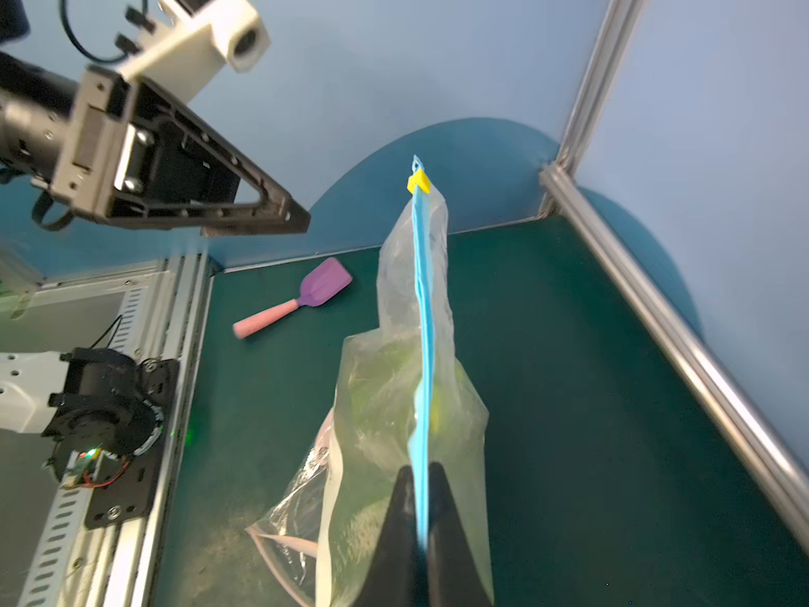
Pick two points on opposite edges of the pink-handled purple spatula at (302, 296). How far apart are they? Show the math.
Actual size ≈ 20.7 cm
Edges: (243, 338), (344, 268)
Size in the image = √((344 - 243)² + (338 - 268)²) = 123 px
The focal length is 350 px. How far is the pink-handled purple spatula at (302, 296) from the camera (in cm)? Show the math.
Depth = focal length × actual size / size in the image = 350 × 20.7 / 123 = 58.9 cm
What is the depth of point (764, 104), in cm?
37.5
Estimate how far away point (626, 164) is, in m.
0.564
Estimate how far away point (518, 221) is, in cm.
77.3
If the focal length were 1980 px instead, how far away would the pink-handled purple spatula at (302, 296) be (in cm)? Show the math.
Depth = focal length × actual size / size in the image = 1980 × 20.7 / 123 = 333.2 cm
